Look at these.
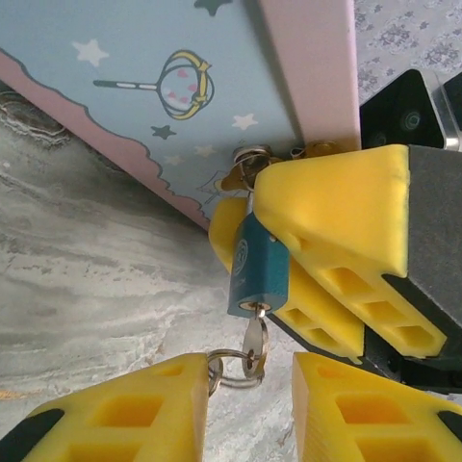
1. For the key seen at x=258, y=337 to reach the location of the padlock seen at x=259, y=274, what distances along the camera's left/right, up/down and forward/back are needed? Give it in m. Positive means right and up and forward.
[0.000, 0.015, 0.003]
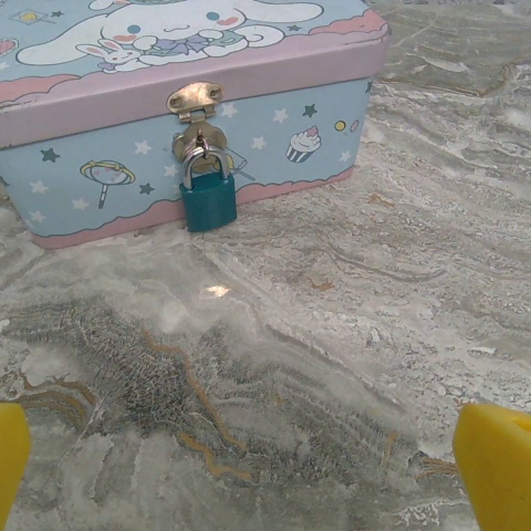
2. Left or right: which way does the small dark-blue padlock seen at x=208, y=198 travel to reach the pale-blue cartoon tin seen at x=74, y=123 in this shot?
left
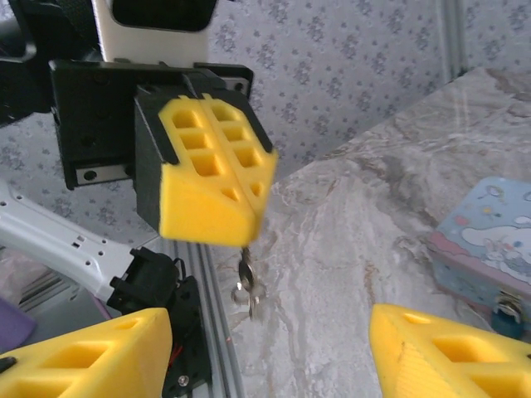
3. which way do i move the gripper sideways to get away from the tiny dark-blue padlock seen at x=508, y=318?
left
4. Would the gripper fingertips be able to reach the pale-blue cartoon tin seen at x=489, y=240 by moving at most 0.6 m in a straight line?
yes
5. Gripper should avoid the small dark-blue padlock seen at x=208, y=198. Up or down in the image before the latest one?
down
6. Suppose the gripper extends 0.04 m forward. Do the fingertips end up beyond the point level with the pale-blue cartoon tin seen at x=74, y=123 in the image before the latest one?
no
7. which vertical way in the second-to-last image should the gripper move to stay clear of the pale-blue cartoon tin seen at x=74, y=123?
down
